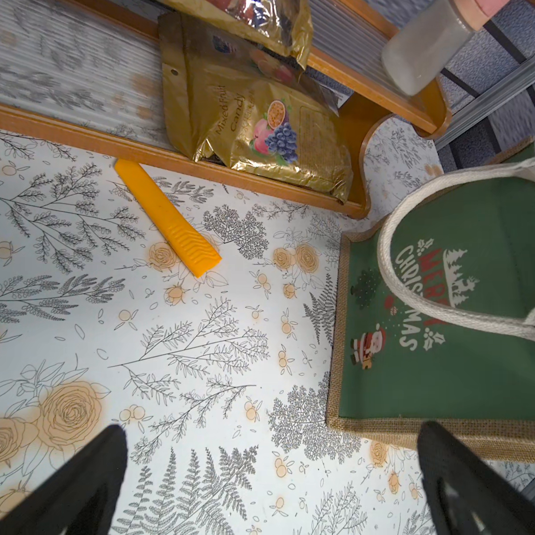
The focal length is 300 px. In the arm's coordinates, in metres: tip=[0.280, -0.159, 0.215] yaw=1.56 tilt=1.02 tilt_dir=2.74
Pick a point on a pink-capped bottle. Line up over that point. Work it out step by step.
Pink-capped bottle: at (429, 41)
Where the gripper would land: (142, 424)
Error right in the image ≈ 0.179 m
Error up in the image ≈ 0.327 m
Image right, in the arm's axes = (cos(yaw), sin(yaw)) = (cos(1.56), sin(1.56)) = (0.011, 1.000)
Image up, in the arm's axes = (-sin(yaw), cos(yaw)) = (-1.000, 0.011)
Move = error right · image right + error up · image up = 0.179 · (0.011, 1.000) + 0.327 · (-1.000, 0.011) = (-0.325, 0.183) m
New position = tip + move = (0.280, -0.159) + (-0.325, 0.183) = (-0.045, 0.024) m
Length of the move = √((-0.325)² + 0.183²) = 0.373 m
Already lined up (within 0.02 m)? 0.373 ≥ 0.02, so no
